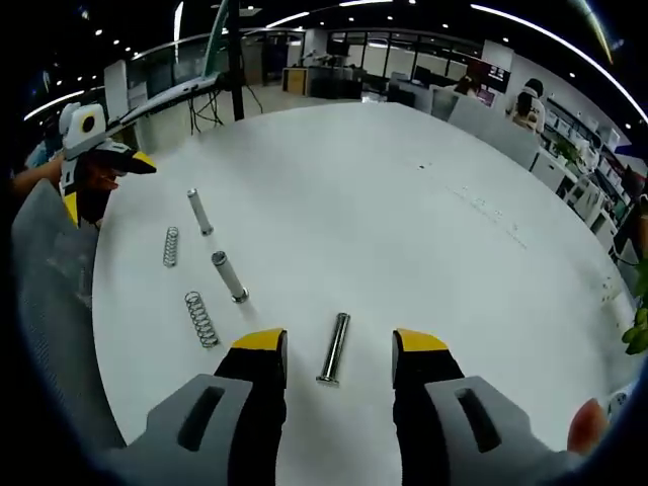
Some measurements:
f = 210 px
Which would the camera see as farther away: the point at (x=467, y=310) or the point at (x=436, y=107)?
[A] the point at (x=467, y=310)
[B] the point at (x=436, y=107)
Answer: [B]
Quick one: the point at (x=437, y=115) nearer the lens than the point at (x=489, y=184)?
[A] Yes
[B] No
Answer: [B]
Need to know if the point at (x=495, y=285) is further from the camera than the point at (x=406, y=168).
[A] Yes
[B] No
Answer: [B]
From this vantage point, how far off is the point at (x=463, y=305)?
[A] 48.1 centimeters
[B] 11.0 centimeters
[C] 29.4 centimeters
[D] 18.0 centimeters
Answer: [D]
